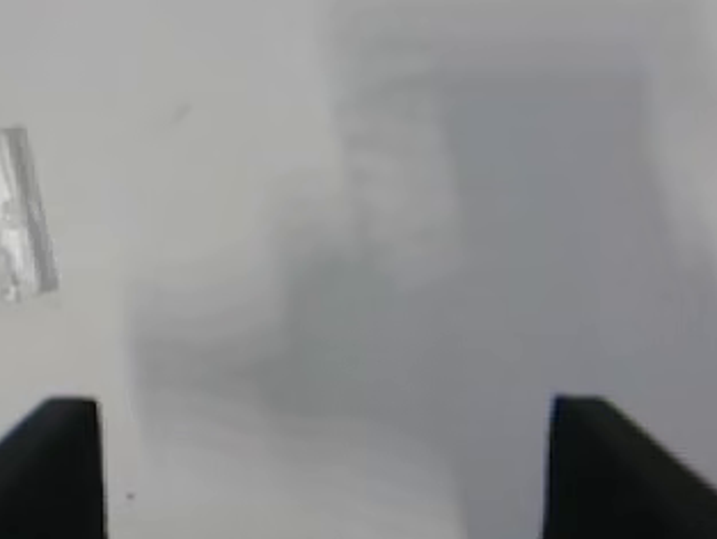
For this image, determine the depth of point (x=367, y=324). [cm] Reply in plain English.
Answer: Roughly 26.0 cm from the viewpoint.
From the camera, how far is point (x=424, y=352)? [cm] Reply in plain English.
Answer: 26.2 cm from the camera.
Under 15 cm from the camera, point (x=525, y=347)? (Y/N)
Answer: N
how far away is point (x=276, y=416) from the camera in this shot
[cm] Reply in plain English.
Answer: 25.9 cm or so.
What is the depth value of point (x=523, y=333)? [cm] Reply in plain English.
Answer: Around 26.4 cm.
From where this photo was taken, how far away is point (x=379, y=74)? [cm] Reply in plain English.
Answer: It's 25.4 cm away.
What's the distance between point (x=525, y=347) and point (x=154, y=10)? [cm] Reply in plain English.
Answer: About 11.5 cm apart.
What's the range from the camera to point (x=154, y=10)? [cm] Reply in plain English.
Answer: It's roughly 24.7 cm from the lens.
